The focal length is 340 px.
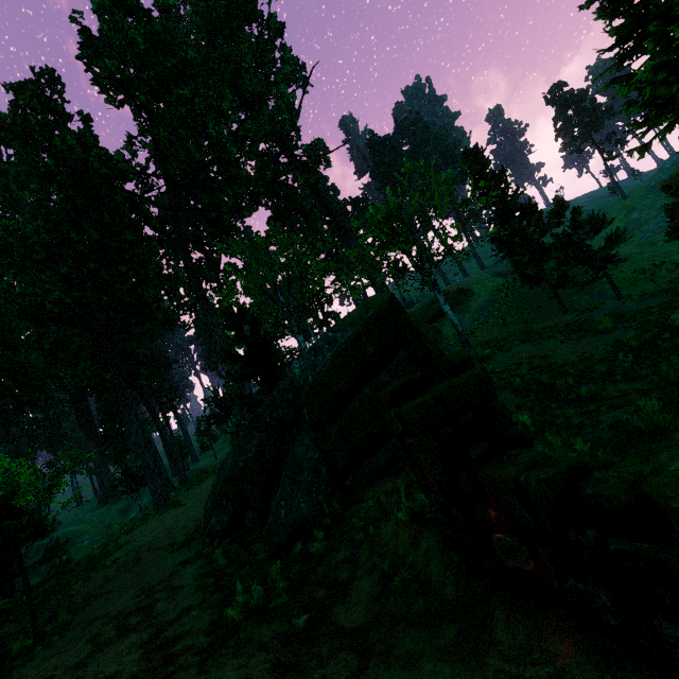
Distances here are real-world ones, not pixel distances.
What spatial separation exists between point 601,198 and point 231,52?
260ft

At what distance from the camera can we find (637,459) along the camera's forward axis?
4.56 m

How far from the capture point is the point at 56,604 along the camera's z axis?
33.8 feet

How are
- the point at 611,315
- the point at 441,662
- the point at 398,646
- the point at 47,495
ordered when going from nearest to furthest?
the point at 441,662 < the point at 398,646 < the point at 611,315 < the point at 47,495

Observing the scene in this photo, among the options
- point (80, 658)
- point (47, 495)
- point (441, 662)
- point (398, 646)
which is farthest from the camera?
point (47, 495)

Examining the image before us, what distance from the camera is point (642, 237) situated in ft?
133

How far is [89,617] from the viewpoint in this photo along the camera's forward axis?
7.80 meters

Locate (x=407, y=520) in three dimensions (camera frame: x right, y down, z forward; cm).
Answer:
(106, 280, 525)

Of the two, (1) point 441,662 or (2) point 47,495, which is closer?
(1) point 441,662

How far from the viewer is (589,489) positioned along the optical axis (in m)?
2.22

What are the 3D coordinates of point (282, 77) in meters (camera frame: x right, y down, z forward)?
(-5.83, -26.86, 34.88)

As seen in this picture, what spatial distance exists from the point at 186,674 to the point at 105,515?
42119 millimetres

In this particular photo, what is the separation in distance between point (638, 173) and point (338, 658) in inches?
3820

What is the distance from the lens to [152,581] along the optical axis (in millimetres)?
8234

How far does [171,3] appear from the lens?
38.8 metres

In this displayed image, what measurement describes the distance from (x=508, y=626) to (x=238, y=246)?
89.5 ft

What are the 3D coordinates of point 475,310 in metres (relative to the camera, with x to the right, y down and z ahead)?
(13.67, -2.92, 34.03)

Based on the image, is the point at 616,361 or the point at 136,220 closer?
the point at 616,361

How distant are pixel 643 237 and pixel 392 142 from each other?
127 feet

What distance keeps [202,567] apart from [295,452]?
3124 mm

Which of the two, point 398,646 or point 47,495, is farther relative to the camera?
point 47,495

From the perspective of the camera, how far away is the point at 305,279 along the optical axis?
1500 inches

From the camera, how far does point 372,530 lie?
19.8 feet
